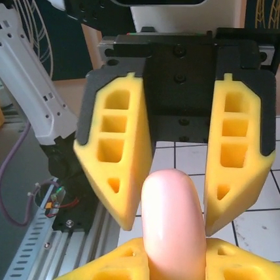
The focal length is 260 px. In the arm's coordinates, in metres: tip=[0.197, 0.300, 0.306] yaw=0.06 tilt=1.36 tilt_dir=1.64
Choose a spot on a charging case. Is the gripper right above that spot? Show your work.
Charging case: pixel (171, 222)
Going straight down, the gripper lands at: (177, 255)
Offset right in the image ≈ -0.001 m
Offset up in the image ≈ -0.003 m
Image right, in the arm's axes = (cos(yaw), sin(yaw)) = (cos(0.06), sin(0.06)) = (0.998, 0.060)
Image up, in the arm's axes = (-sin(yaw), cos(yaw)) = (-0.060, 0.998)
Move = offset right · image right + offset up · image up = -0.001 · (0.998, 0.060) + (-0.003) · (-0.060, 0.998) = (-0.001, -0.003) m
Target = tip + move = (0.197, 0.300) + (-0.001, -0.003) = (0.196, 0.297) m
Distance to move = √((-0.001)² + (-0.003)²) = 0.003 m
Lined up (within 0.02 m)? 0.003 < 0.02, so yes
